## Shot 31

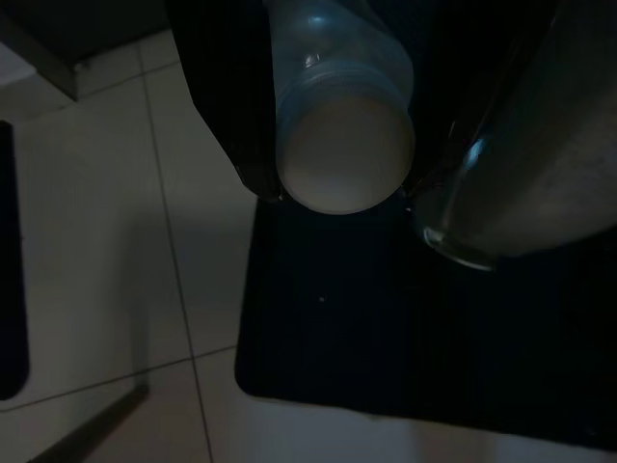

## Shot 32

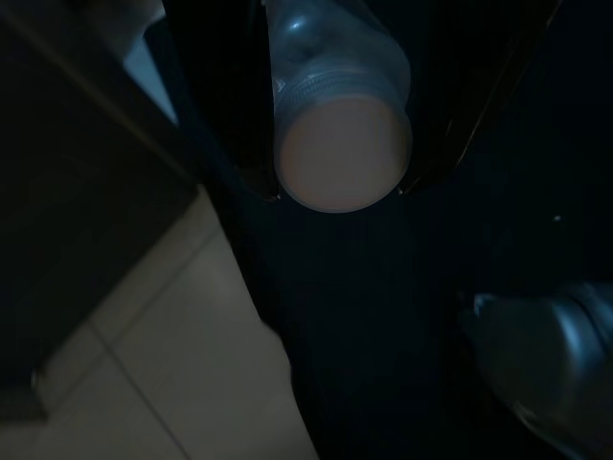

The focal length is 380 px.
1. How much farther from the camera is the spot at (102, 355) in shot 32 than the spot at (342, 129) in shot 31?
734 mm
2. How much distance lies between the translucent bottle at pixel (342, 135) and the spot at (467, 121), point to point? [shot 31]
25 mm
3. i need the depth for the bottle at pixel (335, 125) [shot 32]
78 mm
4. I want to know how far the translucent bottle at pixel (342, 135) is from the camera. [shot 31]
81 mm
